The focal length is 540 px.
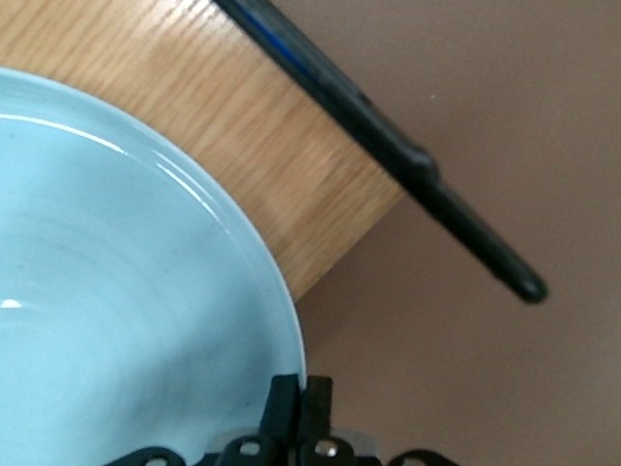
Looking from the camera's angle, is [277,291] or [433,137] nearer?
[277,291]

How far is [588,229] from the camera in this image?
33.5 cm

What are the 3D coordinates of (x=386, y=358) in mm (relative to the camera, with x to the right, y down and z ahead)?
(51, 85, 363)

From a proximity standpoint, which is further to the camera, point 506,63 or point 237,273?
point 506,63

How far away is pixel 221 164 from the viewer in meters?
0.158

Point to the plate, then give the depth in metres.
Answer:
[47, 311], 0.162 metres

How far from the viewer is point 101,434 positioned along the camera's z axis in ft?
0.579

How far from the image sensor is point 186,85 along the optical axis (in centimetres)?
15.1

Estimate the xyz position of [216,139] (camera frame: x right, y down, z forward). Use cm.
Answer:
(-2.7, -2.7, 15.6)

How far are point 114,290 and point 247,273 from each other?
0.040 meters

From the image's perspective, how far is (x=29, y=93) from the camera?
0.144 metres

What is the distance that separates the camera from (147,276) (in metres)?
0.159

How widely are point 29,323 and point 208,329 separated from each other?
0.053 m

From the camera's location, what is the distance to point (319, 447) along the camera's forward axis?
119 mm

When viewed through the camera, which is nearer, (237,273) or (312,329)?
(237,273)

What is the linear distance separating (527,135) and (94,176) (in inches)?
10.03

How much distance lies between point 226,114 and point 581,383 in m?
0.338

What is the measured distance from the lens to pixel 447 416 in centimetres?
38.0
